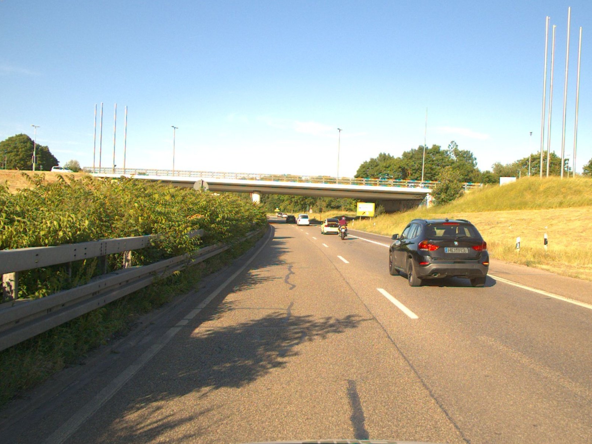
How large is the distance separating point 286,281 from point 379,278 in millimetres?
2548

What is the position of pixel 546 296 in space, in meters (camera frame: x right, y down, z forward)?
(5.13, 1.47, 12.09)

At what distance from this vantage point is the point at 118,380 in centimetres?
570

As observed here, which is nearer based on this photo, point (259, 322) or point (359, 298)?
point (259, 322)

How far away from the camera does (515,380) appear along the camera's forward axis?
5764 mm

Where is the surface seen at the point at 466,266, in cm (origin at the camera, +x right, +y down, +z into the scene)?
(359, 88, 1243)

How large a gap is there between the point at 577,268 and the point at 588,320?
34.6 feet

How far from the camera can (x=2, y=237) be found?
599 centimetres

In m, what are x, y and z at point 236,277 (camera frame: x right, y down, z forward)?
(-1.55, 1.38, 15.68)

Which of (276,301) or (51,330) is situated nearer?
(51,330)

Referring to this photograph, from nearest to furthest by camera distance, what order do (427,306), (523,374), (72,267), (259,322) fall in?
1. (523,374)
2. (72,267)
3. (259,322)
4. (427,306)

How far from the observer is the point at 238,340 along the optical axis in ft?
24.7

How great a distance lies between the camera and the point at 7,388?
4653 mm

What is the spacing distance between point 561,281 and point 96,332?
40.8 ft

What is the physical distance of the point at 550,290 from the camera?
13.2 metres

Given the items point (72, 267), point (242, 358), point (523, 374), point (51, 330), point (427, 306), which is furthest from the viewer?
point (427, 306)

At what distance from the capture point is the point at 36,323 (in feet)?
17.7

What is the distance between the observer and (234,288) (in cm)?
1323

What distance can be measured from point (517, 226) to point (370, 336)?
46.4 metres

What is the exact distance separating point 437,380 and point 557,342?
260cm

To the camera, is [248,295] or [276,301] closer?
[276,301]

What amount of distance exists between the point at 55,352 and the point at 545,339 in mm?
5915

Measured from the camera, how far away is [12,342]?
4838mm
